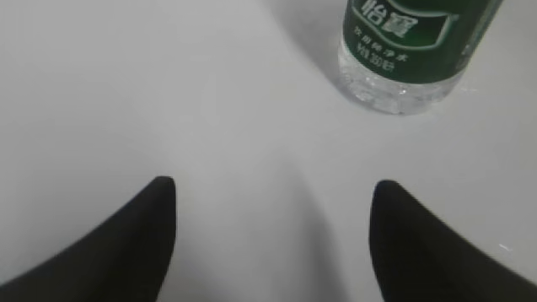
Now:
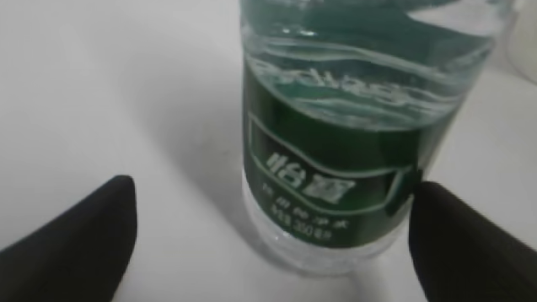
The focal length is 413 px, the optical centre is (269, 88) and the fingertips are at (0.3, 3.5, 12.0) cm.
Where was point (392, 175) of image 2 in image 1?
[444, 19]
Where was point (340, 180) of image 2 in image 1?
[408, 18]
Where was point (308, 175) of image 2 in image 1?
[387, 13]
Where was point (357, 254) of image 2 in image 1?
[412, 92]
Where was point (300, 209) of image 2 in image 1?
[377, 43]
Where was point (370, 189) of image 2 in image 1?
[427, 29]
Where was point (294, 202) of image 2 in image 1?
[374, 38]
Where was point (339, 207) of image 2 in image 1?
[403, 42]
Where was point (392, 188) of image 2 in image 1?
[442, 32]
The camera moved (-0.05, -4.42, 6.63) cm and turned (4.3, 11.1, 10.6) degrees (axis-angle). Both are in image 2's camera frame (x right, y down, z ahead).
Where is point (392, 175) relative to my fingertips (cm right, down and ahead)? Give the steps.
In image 1: (444, 19)
Lens distortion: small
Without the rotation = (444, 19) rotated by (-4.3, -11.1, -10.6) degrees = (343, 32)
Disparity in y = 32 - 175 = -143 px
Pixels from centre = 32 - 88 = -56 px
Depth = (focal length · move down - pixels from centre · move ahead) / disparity = (413 · (-4.42) - (-56) · 6.63) / (-143) = (-1825.46 - (-371.28)) / (-143) = -1454.18 / (-143) = 10.2 cm
Right of the camera = (x - centre x) · depth / focal length = (392 - 269) · 10.2 / 413 = 3.0 cm
Down from the camera = (y - centre y) · depth / focal length = (175 - 88) · 10.2 / 413 = 2.1 cm
Offset = (right, down, depth) - fingertips = (3.0, 2.1, 10.2) - (0.3, 3.5, 12.0) = (2.7, -1.4, -1.8) cm
Is that point where the fingertips would close? no
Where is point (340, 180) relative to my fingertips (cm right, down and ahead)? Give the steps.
In image 1: (408, 18)
Lens distortion: small
Without the rotation = (408, 18) rotated by (-4.3, -11.1, -10.6) degrees = (311, 36)
Disparity in y = 36 - 180 = -144 px
Pixels from centre = 36 - 88 = -52 px
Depth = (focal length · move down - pixels from centre · move ahead) / disparity = (413 · (-4.42) - (-52) · 6.63) / (-144) = (-1825.46 - (-344.76)) / (-144) = -1480.7 / (-144) = 10.3 cm
Right of the camera = (x - centre x) · depth / focal length = (340 - 269) · 10.3 / 413 = 1.8 cm
Down from the camera = (y - centre y) · depth / focal length = (180 - 88) · 10.3 / 413 = 2.3 cm
Offset = (right, down, depth) - fingertips = (1.8, 2.3, 10.3) - (0.3, 3.5, 12.0) = (1.5, -1.2, -1.7) cm
Is that point where the fingertips would close? maybe
